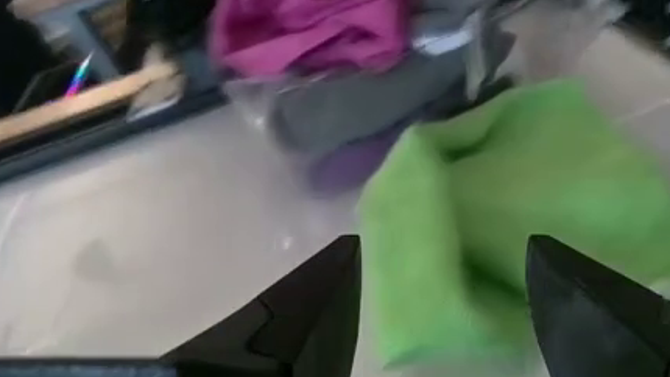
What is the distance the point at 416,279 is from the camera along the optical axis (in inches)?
8.57

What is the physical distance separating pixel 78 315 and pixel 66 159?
0.242 m

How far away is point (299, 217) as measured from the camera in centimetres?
36.1

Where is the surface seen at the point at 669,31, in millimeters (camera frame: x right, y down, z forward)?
(394, -185, 541)

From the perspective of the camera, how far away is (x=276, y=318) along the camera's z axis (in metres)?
0.070

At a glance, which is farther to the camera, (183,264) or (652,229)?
(183,264)

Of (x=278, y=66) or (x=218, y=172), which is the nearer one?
(x=278, y=66)

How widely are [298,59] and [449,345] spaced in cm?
22.2

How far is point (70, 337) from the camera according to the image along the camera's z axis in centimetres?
34.7

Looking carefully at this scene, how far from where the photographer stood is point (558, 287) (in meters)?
0.084

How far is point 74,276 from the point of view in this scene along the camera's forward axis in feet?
1.297

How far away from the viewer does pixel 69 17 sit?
1.505 meters

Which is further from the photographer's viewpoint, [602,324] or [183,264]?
[183,264]

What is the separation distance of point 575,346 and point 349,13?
0.914 ft

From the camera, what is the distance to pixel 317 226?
1.141 ft

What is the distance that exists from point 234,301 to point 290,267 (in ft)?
0.127

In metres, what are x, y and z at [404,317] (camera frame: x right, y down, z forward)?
(0.030, 0.054, 0.213)
